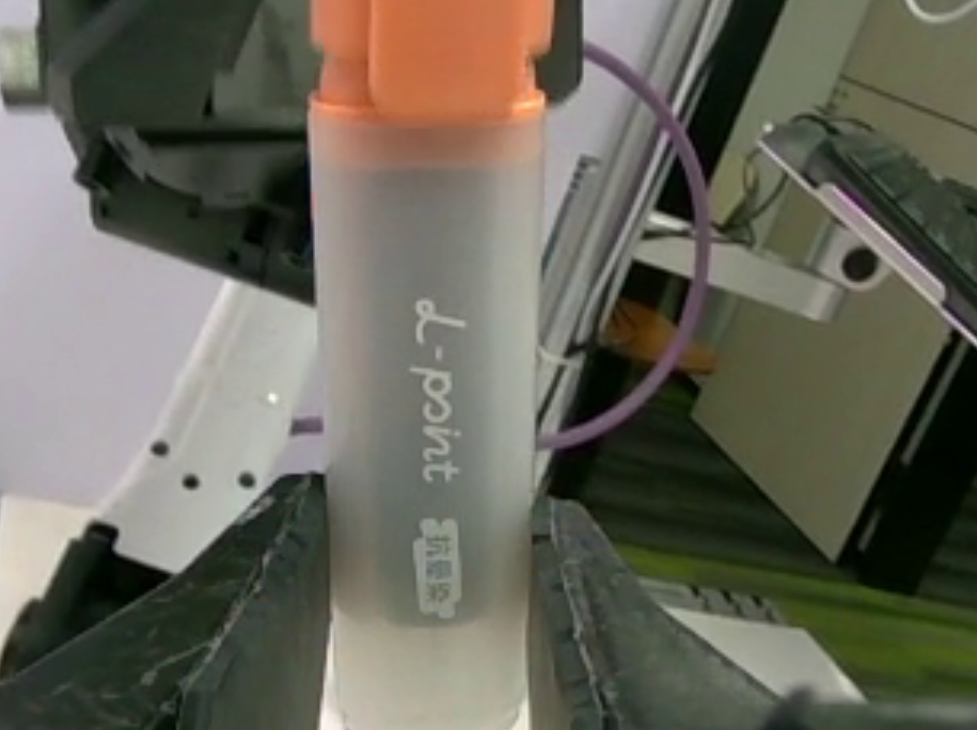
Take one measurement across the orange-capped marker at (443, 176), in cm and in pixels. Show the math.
True size ≈ 2.3 cm
Edge pixels: (315, 176), (539, 176)
Apparent size = 539 - 315 = 224 px
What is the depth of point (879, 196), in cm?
61.1
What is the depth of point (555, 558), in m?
0.120
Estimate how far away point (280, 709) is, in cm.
11.6
